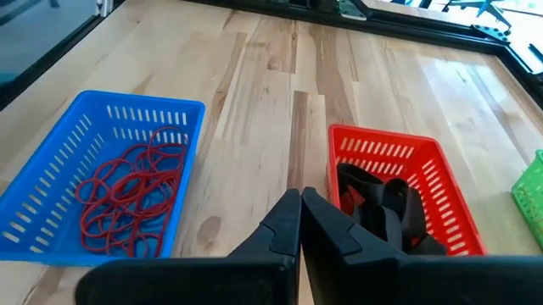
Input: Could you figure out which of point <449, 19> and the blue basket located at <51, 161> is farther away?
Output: point <449, 19>
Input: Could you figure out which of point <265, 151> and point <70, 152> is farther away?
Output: point <265, 151>
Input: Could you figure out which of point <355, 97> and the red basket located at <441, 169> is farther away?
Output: point <355, 97>
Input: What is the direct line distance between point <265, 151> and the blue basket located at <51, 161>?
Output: 190 millimetres
